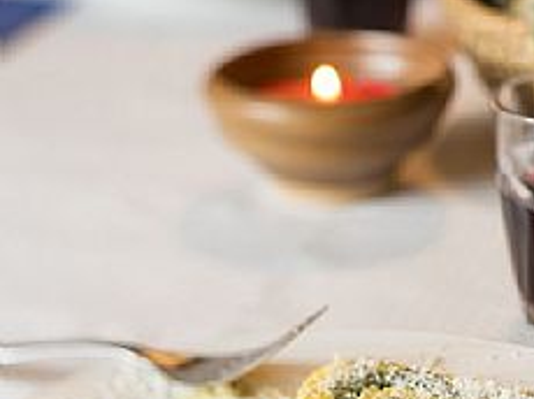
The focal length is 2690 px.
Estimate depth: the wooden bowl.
~1.035 m
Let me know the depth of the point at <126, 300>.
~0.987 m
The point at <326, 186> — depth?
~1.069 m
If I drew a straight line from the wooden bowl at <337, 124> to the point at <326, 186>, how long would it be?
~0.041 m
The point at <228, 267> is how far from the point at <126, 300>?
~0.047 m
